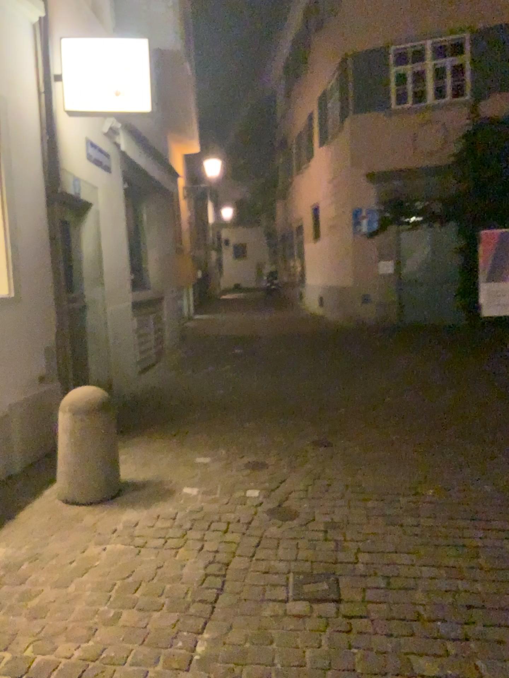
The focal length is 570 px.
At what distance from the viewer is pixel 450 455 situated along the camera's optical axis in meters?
4.30

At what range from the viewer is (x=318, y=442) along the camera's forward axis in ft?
15.4

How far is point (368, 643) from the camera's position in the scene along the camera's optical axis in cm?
222

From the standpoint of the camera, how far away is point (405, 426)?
499cm

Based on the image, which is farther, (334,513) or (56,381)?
(56,381)

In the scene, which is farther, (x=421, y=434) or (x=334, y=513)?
(x=421, y=434)

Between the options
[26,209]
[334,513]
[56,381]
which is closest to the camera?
[334,513]

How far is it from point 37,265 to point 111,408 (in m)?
1.34

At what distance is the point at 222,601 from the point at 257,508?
38.3 inches

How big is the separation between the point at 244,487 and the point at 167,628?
4.94 ft

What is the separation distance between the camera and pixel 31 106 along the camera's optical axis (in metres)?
4.13

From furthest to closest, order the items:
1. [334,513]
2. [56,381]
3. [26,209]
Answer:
[56,381] → [26,209] → [334,513]

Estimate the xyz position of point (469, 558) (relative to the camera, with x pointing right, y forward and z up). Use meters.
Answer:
(1.08, 2.85, -1.14)

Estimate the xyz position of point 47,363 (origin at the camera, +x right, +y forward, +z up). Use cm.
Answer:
(-160, 442, -24)

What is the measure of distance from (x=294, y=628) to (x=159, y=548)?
91 centimetres

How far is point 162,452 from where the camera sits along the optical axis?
4.44m

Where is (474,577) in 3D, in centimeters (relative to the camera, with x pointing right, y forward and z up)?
(104, 269, -116)

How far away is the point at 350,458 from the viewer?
431 centimetres

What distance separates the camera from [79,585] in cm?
260

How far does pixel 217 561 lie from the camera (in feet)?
9.27

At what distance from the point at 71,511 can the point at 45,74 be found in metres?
3.28

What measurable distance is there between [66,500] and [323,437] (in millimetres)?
2189
